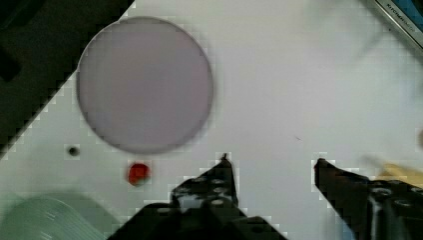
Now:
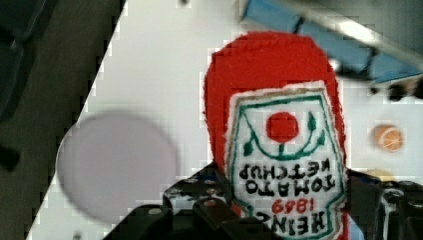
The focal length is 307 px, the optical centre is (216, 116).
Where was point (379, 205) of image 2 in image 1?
on the gripper
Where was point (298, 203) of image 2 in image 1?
out of view
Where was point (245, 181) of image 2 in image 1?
moved
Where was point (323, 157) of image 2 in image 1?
out of view
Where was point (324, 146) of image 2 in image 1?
out of view
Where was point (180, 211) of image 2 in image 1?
on the gripper
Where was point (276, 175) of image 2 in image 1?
out of view
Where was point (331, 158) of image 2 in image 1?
moved
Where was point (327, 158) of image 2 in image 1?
out of view
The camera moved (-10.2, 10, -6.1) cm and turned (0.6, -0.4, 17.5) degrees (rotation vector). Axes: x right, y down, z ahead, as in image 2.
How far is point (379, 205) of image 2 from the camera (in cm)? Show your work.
Match in image 1: it moves with the camera, so can't triangulate
Estimated depth ≈ 11.9 cm
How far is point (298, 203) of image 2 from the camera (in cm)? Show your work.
Match in image 1: out of view, so can't triangulate
Estimated depth ≈ 12.7 cm
